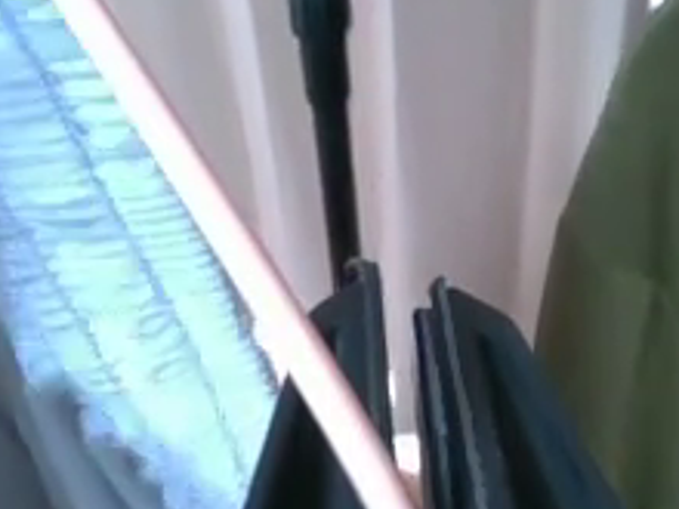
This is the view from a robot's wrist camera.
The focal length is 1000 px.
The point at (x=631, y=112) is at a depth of 0.314 m.
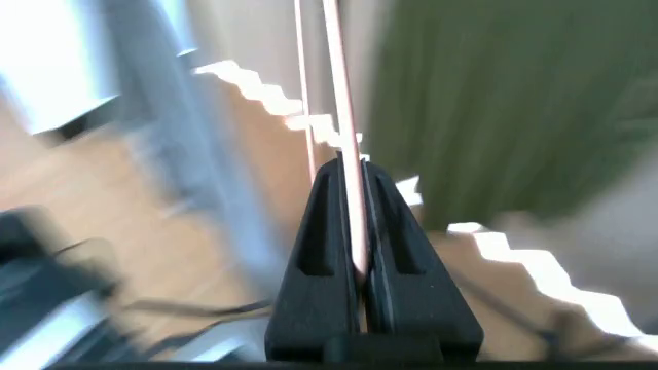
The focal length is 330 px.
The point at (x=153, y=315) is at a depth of 1.093 m.
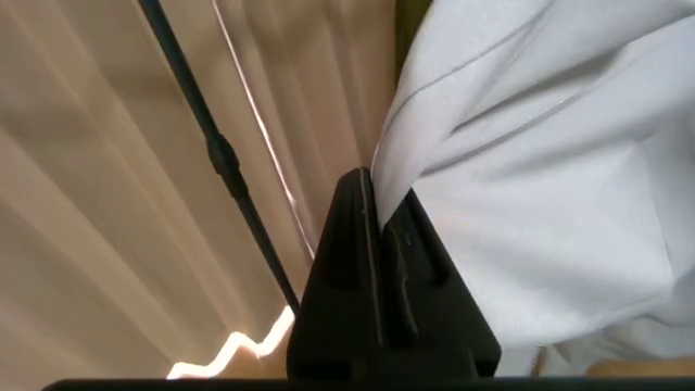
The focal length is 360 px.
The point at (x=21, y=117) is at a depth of 0.515 m.
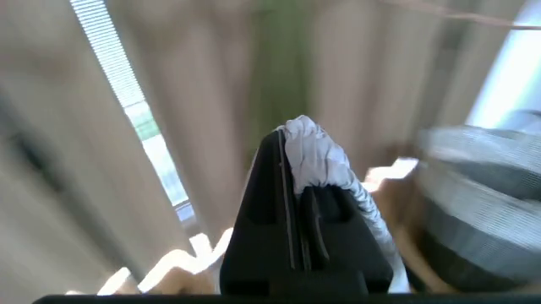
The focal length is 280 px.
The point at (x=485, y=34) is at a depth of 0.840 m.
